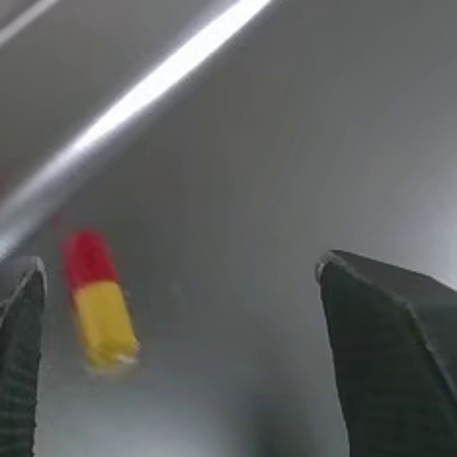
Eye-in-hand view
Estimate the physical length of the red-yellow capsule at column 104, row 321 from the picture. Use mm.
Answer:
22mm
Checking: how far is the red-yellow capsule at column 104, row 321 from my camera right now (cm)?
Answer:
11.7cm
